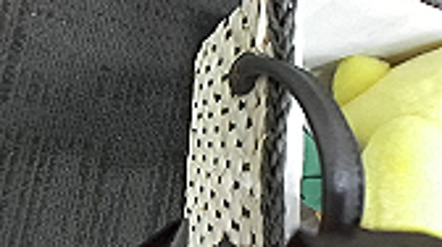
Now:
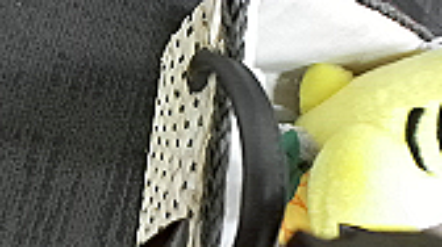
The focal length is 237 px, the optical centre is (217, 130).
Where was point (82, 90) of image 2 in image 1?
[124, 99]
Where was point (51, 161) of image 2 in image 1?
[101, 167]
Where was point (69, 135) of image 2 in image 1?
[116, 141]
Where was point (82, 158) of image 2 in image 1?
[128, 163]
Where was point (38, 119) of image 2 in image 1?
[88, 129]
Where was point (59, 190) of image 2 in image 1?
[110, 193]
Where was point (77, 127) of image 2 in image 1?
[122, 134]
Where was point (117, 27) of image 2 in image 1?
[151, 37]
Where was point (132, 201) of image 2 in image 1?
[175, 201]
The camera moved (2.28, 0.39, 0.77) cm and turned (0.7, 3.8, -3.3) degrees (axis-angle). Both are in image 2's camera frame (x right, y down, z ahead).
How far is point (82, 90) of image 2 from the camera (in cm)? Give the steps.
Same point in image 1: (124, 99)
Lens distortion: small
Without the rotation = (124, 99) rotated by (-0.7, -3.8, 3.3) degrees = (107, 95)
Disparity in x = 107 - 82 = 25 px
Pixels from centre = 107 - 217 = -110 px
Depth = (focal length * move right - pixels from centre * move ahead) / disparity = (237 * 2.28 - (-110) * 0.77) / 25 = (540.36 - (-84.7)) / 25 = 625.06 / 25 = 25.0 cm
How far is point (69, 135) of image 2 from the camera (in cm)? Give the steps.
Same point in image 1: (116, 141)
Lens distortion: small
Without the rotation = (116, 141) rotated by (-0.7, -3.8, 3.3) degrees = (96, 138)
Disparity in x = 96 - 69 = 27 px
Pixels from centre = 96 - 217 = -121 px
Depth = (focal length * move right - pixels from centre * move ahead) / disparity = (237 * 2.28 - (-121) * 0.77) / 27 = (540.36 - (-93.17)) / 27 = 633.53 / 27 = 23.5 cm
